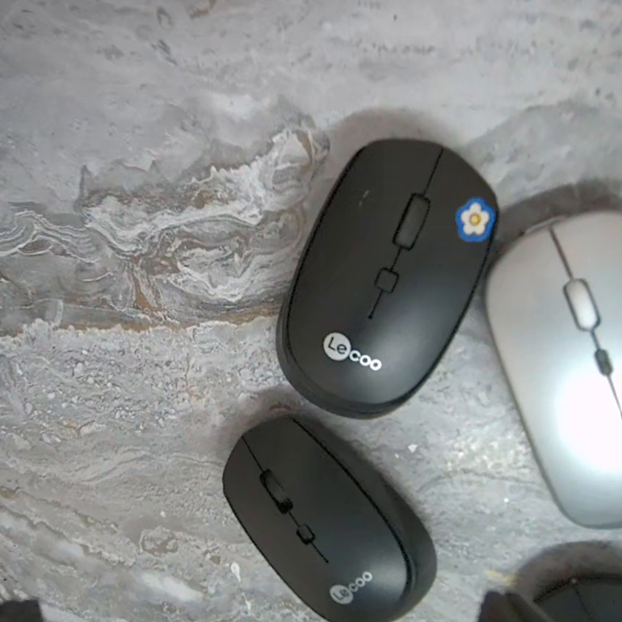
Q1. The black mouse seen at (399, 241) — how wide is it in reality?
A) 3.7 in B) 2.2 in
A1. B) 2.2 in

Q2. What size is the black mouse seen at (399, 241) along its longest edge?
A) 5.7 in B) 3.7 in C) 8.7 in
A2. B) 3.7 in

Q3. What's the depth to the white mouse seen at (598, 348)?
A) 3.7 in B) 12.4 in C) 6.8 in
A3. C) 6.8 in

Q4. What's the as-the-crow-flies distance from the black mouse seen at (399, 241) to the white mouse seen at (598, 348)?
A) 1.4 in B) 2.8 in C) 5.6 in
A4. B) 2.8 in

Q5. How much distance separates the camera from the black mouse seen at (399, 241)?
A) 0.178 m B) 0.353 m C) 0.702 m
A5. A) 0.178 m

